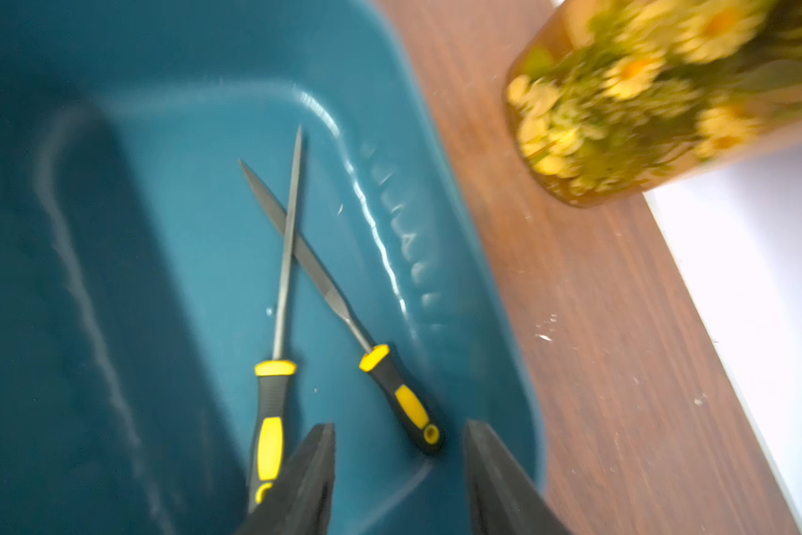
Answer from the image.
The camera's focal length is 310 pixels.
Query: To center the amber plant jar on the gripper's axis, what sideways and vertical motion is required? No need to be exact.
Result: Right: 146 millimetres; up: 95 millimetres
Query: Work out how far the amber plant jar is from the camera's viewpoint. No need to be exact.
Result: 172 millimetres
